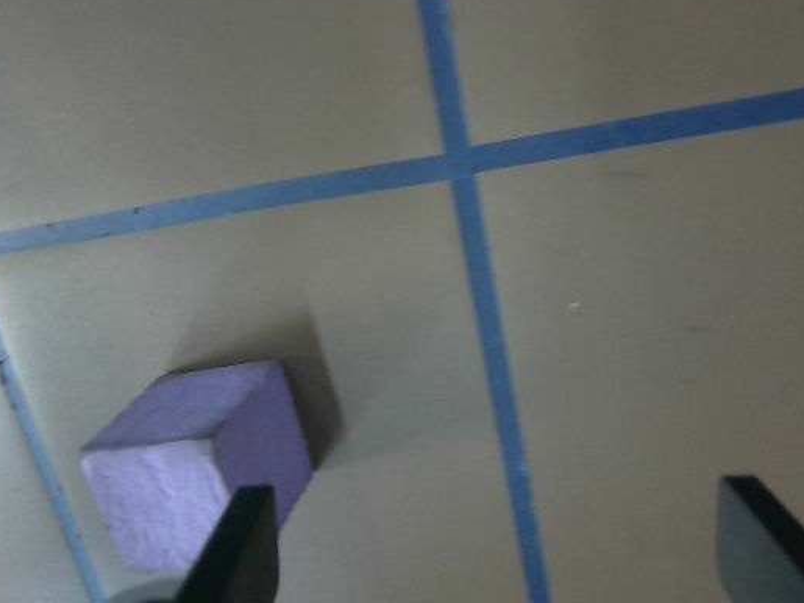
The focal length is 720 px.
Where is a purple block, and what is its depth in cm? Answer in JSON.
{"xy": [209, 431], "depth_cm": 25.1}
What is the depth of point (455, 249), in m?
0.273
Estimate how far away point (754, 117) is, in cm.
23.4
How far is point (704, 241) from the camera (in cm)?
25.1
